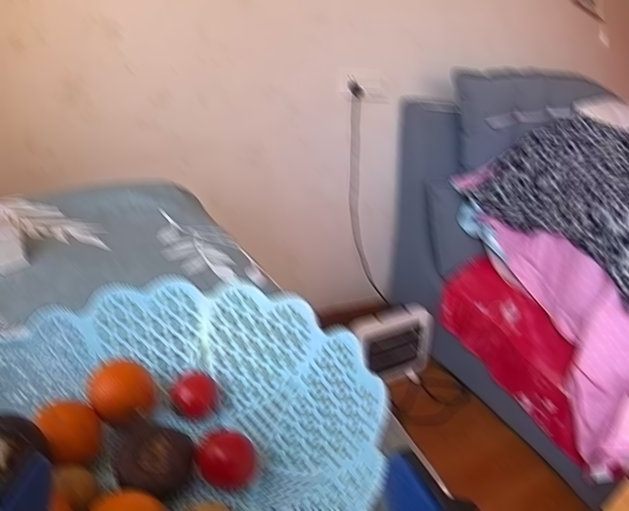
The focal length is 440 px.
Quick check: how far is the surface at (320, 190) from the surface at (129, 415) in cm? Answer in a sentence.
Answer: A string stretched from the surface at (320, 190) to the surface at (129, 415) would measure 135.3 cm.
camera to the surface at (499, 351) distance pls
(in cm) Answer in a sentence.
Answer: In this image, the depth of the surface at (499, 351) is roughly 123.8 cm.
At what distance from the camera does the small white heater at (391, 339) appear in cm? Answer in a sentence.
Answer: In camera coordinates, the small white heater at (391, 339) has a depth of 136.1 cm.
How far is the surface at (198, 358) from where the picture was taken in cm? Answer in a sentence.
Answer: In this image, the depth of the surface at (198, 358) is roughly 25.4 cm.
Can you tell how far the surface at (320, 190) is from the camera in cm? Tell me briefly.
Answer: The depth of the surface at (320, 190) is 151.7 cm.
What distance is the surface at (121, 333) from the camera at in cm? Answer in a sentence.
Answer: The distance between the lens and the surface at (121, 333) is 25.1 cm.
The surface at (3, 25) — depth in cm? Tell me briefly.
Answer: The surface at (3, 25) sits 88.7 cm from the camera.
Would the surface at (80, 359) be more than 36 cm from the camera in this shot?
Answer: no
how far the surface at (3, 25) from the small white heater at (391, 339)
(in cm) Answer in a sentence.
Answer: Taking depth into account, the surface at (3, 25) and the small white heater at (391, 339) are 148.5 cm apart.
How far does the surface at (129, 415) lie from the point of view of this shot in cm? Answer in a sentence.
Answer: The distance from the camera to the surface at (129, 415) is 20.5 cm.
